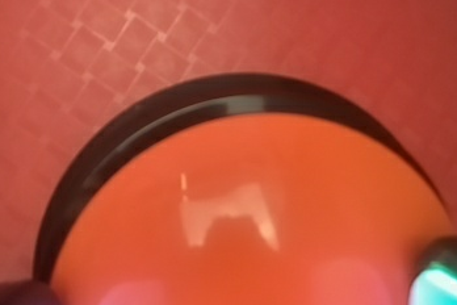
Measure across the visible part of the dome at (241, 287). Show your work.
Actual size ≈ 5.5 cm
Opposite edges: (53, 287), (406, 287)
Size in the image = 406 − 53 = 353 px
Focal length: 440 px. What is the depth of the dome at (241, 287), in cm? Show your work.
Depth = focal length × actual size / size in the image = 440 × 5.5 / 353 = 6.9 cm
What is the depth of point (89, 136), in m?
0.091
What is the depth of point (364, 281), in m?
0.068
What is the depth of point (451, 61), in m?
0.102
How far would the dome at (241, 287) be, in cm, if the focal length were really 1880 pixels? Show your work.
Depth = focal length × actual size / size in the image = 1880 × 5.5 / 353 = 29.3 cm
